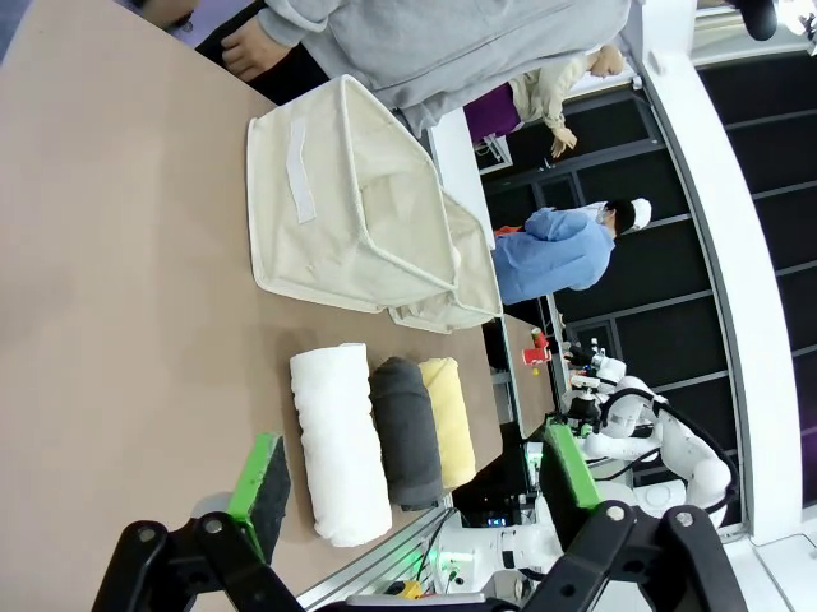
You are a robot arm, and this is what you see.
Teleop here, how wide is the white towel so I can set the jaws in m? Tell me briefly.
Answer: 0.082 meters wide.
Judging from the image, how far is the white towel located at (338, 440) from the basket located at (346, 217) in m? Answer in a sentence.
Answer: That's roughly 0.217 meters.
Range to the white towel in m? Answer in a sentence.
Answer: Its depth is about 0.443 meters.
